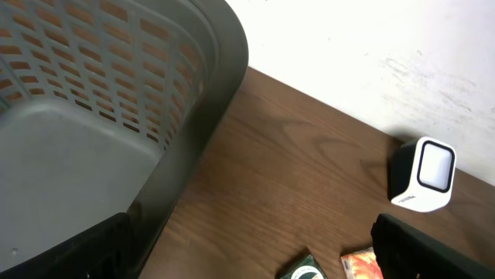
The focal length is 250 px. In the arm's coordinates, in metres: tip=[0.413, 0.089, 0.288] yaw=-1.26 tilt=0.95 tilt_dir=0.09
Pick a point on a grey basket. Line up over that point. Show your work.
Grey basket: pixel (112, 64)
Spot straight below the gripper: (185, 255)
Error right in the picture ≈ -0.107 m
Error up in the picture ≈ 0.169 m
Picture right, in the arm's axes = (cos(yaw), sin(yaw)) = (cos(-1.26), sin(-1.26)) = (0.306, -0.952)
Picture up, in the arm's axes = (-sin(yaw), cos(yaw)) = (0.952, 0.306)
Move = error right × picture right + error up × picture up = -0.107 × (0.306, -0.952) + 0.169 × (0.952, 0.306) = (0.128, 0.154) m
Target = tip + move = (0.413, 0.089) + (0.128, 0.154) = (0.541, 0.243) m
Length of the move = √(0.128² + 0.154²) = 0.200 m
Lined up already (within 0.02 m)? 0.200 ≥ 0.02, so no
